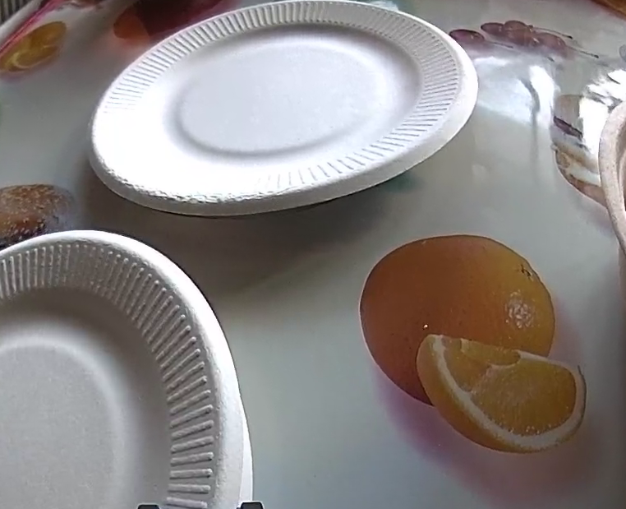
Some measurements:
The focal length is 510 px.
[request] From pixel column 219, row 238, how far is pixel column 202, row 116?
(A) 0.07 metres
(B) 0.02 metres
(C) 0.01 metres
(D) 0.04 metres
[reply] A
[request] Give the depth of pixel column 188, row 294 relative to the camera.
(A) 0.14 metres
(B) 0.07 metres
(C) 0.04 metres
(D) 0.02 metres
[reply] A
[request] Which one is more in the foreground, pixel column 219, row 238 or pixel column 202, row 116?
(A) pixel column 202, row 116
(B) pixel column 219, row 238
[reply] B
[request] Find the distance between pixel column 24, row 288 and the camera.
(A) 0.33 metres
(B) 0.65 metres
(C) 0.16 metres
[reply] C
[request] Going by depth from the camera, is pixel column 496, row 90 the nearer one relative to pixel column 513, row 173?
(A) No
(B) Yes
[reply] A
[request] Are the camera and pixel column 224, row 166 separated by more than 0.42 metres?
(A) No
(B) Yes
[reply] A
